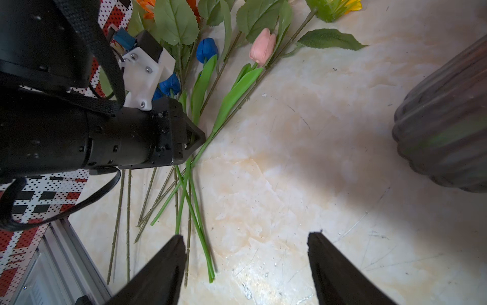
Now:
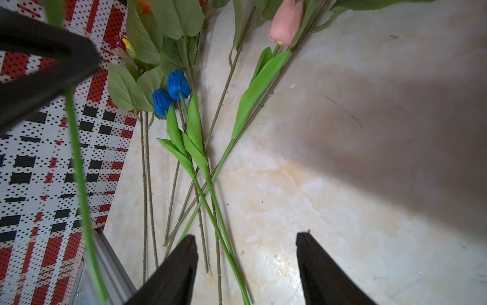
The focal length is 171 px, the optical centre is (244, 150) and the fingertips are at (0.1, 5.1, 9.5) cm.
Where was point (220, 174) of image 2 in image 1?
[198, 161]
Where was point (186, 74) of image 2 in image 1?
[177, 75]
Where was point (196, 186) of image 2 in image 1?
[177, 170]
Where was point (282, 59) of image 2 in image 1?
[256, 73]
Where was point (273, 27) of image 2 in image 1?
[253, 48]
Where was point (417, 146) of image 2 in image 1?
[343, 145]
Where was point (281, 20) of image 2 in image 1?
[259, 45]
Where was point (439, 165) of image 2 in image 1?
[355, 158]
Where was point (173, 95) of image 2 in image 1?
[164, 91]
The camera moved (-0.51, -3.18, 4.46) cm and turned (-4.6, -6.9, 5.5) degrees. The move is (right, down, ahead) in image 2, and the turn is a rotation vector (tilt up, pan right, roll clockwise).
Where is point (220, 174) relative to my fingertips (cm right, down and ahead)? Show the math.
Match in image 1: (198, 161)
Lens distortion: small, but non-square pixels can throw off triangulation
Estimated depth: about 24.7 cm
Right of the camera: about -3.6 cm
Down from the camera: about 3.2 cm
From the fingertips = (right, down, depth) - fingertips = (-3.6, 3.2, 24.7) - (0.1, 5.1, 9.5) = (-3.7, -1.9, 15.2) cm
Between the fingers? no
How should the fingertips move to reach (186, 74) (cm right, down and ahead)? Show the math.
Match in image 1: (177, 75)
Lens distortion: small
With the camera's turn undone = (177, 75) rotated by (4.6, 6.9, -5.5) degrees = (190, 67)
Disparity in y = 67 - 74 = -7 px, too small to triangulate
Estimated depth: about 28.1 cm
Right of the camera: about -9.7 cm
Down from the camera: about -11.5 cm
From the fingertips = (right, down, depth) - fingertips = (-9.7, -11.5, 28.1) - (0.1, 5.1, 9.5) = (-9.8, -16.6, 18.6) cm
Between the fingers? no
